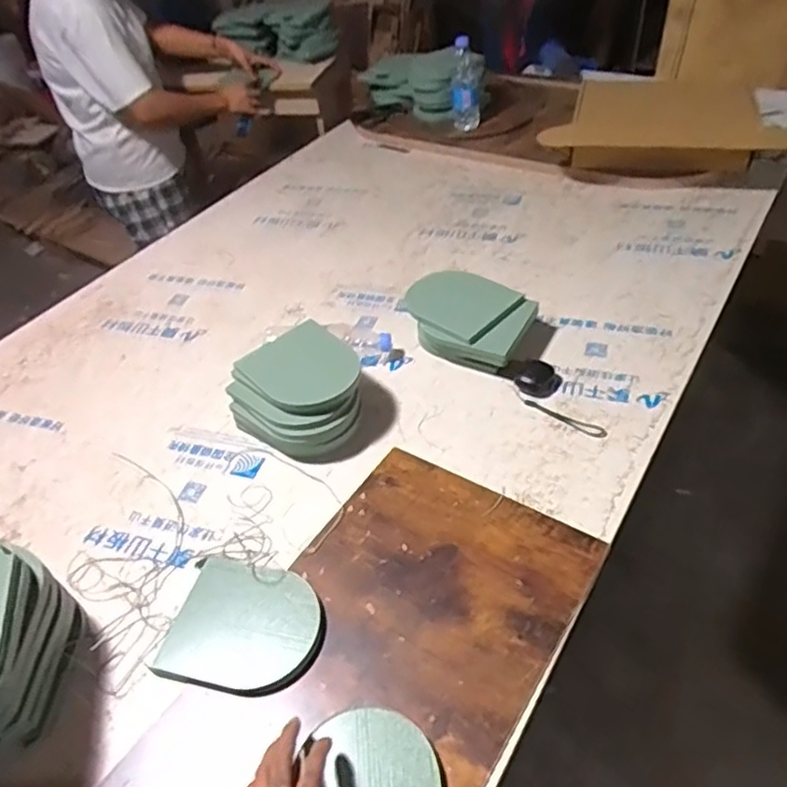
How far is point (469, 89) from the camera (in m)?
1.576
